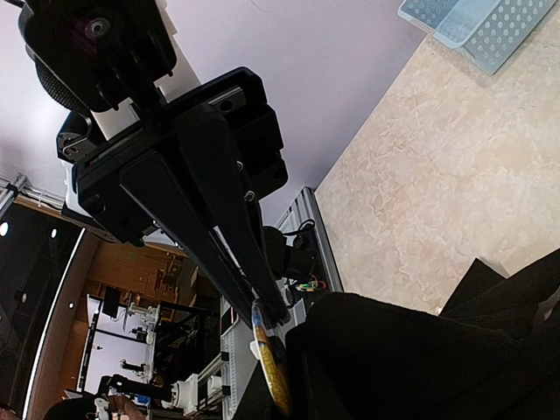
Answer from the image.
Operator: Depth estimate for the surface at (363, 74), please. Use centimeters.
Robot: ~55 centimeters.
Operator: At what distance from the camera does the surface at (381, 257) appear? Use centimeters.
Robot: ~43 centimeters.
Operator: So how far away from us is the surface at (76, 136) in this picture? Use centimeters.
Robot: ~19 centimeters.
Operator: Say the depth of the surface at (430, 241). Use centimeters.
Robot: ~35 centimeters.
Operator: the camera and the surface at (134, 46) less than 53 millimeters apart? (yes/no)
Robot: No.
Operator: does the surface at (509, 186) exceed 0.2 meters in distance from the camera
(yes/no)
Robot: Yes.
